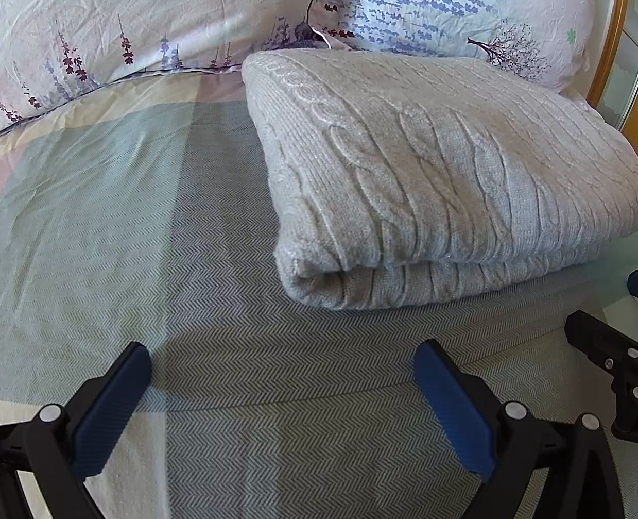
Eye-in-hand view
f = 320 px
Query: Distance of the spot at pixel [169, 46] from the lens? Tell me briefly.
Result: 21.9 cm, roughly.
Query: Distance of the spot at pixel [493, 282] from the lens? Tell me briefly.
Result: 12.5 cm, roughly.
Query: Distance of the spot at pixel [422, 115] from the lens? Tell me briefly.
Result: 10.9 cm, roughly.
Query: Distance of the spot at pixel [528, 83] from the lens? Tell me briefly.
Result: 18.4 cm, roughly.
